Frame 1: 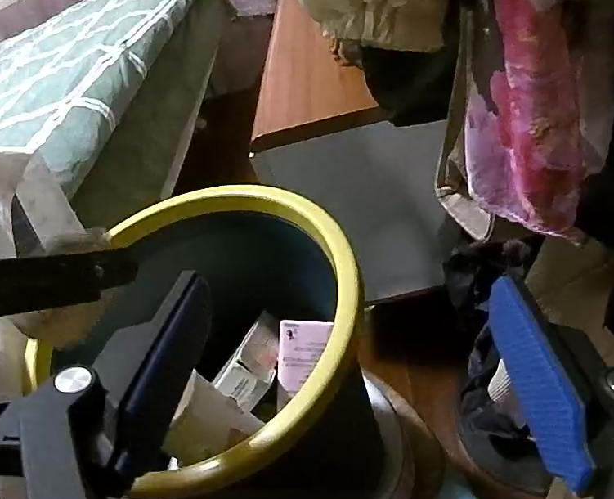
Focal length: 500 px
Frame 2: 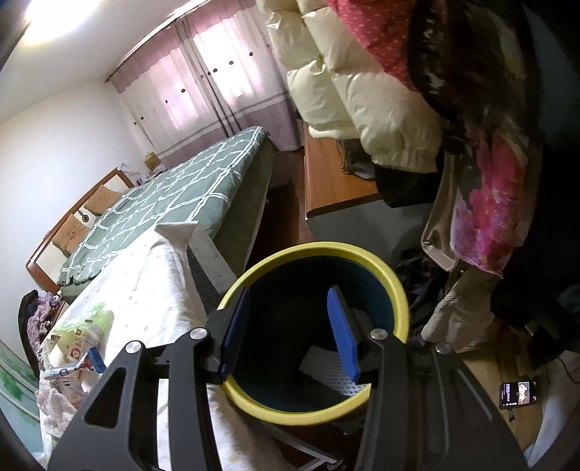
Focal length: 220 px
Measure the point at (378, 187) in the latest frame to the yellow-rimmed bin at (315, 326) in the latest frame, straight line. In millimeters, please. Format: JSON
{"estimate_mm": 279}

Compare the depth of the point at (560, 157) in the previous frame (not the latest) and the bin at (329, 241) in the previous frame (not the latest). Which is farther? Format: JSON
{"estimate": "bin at (329, 241) in the previous frame (not the latest)"}

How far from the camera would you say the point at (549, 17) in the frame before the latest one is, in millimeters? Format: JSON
{"estimate_mm": 161}

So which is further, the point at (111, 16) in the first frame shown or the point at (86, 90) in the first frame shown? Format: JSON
{"estimate": "point at (111, 16) in the first frame shown"}

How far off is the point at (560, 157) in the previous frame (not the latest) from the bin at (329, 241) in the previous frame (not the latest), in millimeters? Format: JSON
{"estimate_mm": 143}

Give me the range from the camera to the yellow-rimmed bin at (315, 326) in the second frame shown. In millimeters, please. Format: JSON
{"estimate_mm": 377}

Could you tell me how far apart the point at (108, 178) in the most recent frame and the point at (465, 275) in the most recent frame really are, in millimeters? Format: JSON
{"estimate_mm": 3421}

